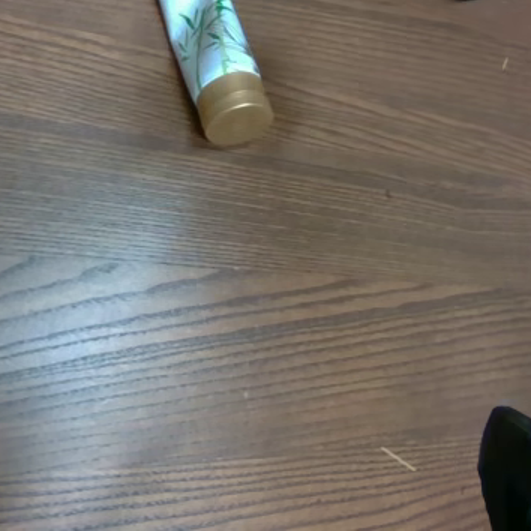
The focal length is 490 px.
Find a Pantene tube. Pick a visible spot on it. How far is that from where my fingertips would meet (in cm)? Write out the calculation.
Where the fingertips would meet: pixel (212, 435), depth ≈ 9.5 cm
Pantene tube: pixel (206, 35), depth ≈ 33.2 cm
Ahead = object depth - fingertip depth = 33.2 - 9.5 = 23.7 cm
Right of the fingertips ≈ -0.6 cm
Down from the fingertips ≈ -18.9 cm
Total distance = √(ahead² + right² + down²) = √(23.7² + (-0.6)² + (-18.9)²) = 30.3 cm
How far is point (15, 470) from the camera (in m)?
0.254
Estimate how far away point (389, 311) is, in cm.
37.5
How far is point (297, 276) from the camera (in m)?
0.350
